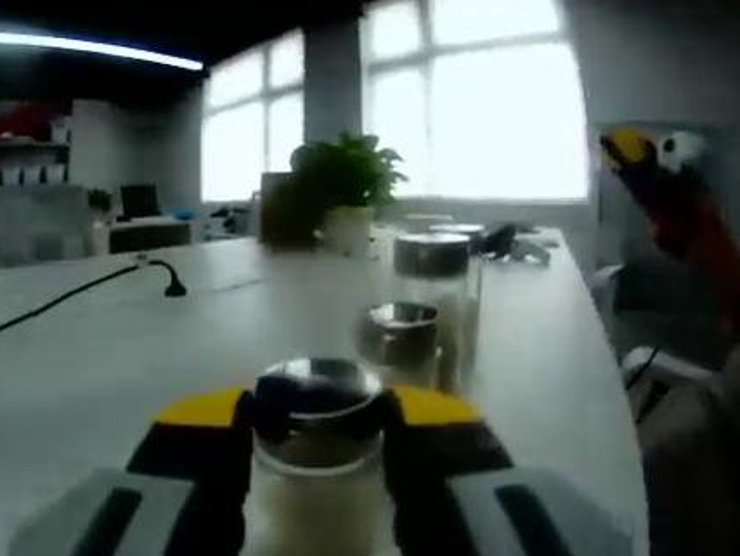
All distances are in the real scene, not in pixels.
The point at 220,153 lies at a distance from the point at 446,94 of about 2.92m.
Of the pair the potted plant at 345,187 and the point at 85,383, the one farther out is the potted plant at 345,187.
The estimated distance from the potted plant at 345,187 to the shiny metal cap at 318,388 is 1.02m.
The shiny metal cap at 318,388 appears at a camera distance of 0.12m.
Of the two, the point at 368,35 and the point at 220,153, the one nearest the camera is the point at 368,35.
